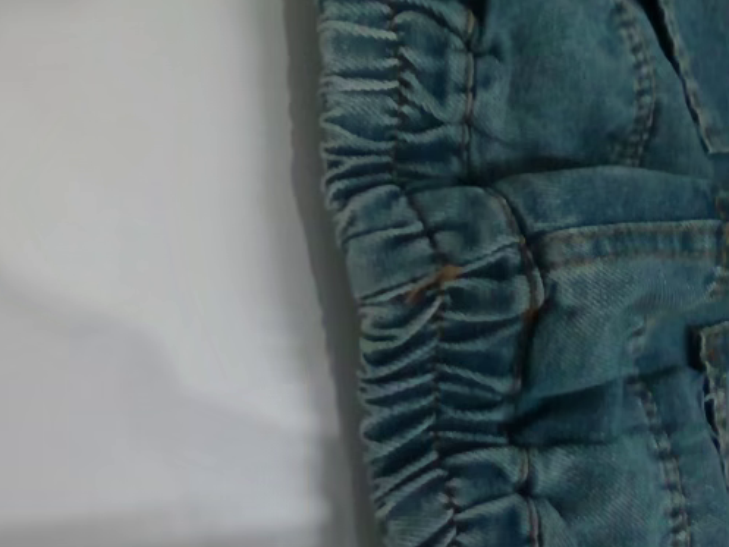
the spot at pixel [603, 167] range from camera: 0.229 m.
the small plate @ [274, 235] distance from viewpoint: Not in view.
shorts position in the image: [431, 282]
